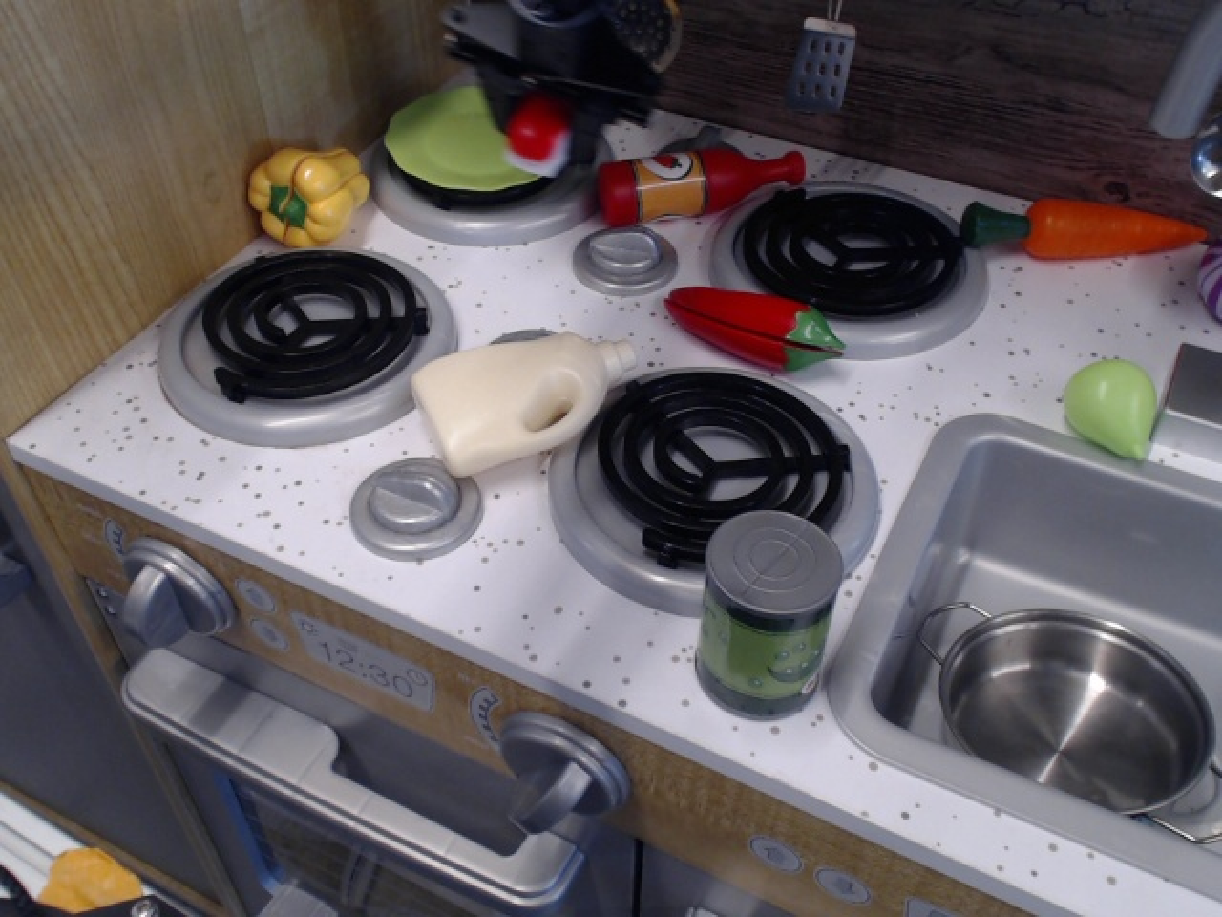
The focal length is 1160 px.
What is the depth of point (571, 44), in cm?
48.9
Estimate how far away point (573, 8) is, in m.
0.462
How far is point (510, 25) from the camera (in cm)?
51.6
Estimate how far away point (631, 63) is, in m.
0.517
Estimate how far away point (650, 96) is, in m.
0.516
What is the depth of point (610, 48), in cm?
51.8
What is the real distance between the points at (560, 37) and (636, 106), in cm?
5.9
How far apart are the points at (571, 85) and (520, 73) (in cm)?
2.5
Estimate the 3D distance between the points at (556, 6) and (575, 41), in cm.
2.2
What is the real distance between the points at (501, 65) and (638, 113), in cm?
6.6
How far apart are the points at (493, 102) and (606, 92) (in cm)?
5.8
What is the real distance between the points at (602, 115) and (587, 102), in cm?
1.0
